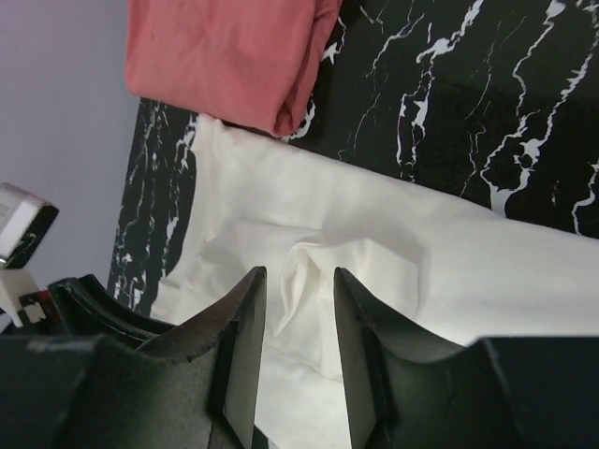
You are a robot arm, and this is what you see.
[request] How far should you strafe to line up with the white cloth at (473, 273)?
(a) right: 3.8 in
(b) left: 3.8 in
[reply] a
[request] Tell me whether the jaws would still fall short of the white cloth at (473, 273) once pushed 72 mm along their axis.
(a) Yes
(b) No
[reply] b
